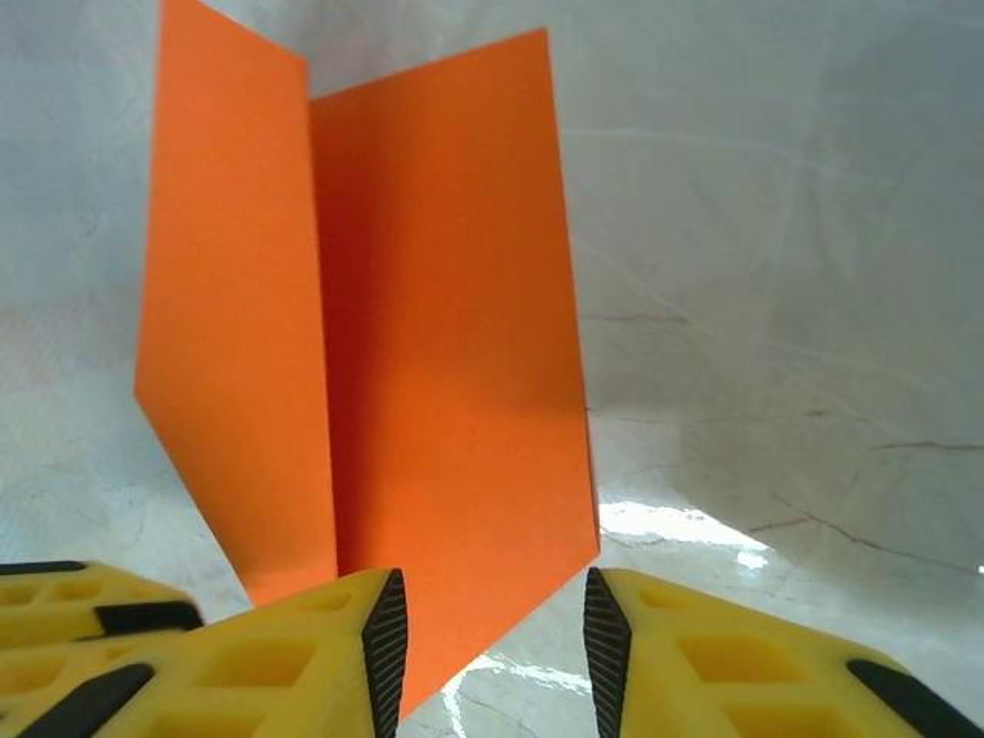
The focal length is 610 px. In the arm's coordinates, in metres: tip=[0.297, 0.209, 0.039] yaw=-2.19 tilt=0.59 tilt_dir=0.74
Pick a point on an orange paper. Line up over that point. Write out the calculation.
Orange paper: at (438, 334)
Where the gripper would land: (578, 509)
Gap right in the image ≈ -0.031 m
Gap up in the image ≈ 0.030 m
Image right, in the arm's axes = (cos(yaw), sin(yaw)) = (cos(-2.19), sin(-2.19)) = (-0.580, -0.814)
Image up, in the arm's axes = (-sin(yaw), cos(yaw)) = (0.814, -0.580)
Move = gap right × image right + gap up × image up = -0.031 × (-0.580, -0.814) + 0.030 × (0.814, -0.580) = (0.042, 0.008) m
Goal = tip + move = (0.297, 0.209) + (0.042, 0.008) = (0.339, 0.217) m
Length of the move = √(0.042² + 0.008²) = 0.043 m
Lined up before the move (within 0.02 m)? 0.043 ≥ 0.02, so no
